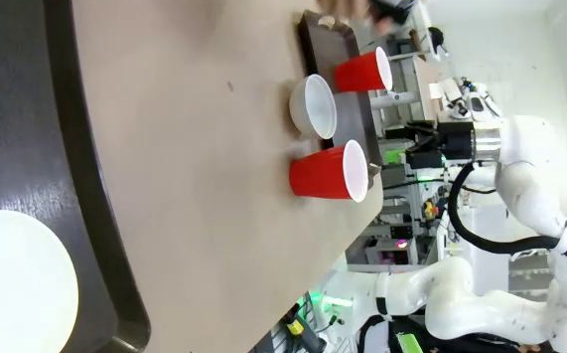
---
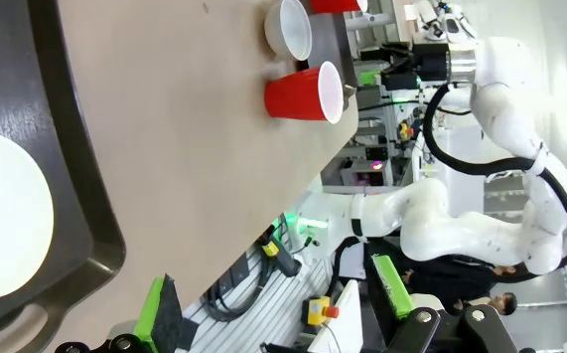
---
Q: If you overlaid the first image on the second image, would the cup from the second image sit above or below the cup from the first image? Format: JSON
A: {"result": "above"}
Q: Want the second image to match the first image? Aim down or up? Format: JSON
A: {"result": "up"}
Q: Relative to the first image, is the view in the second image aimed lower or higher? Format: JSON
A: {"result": "lower"}
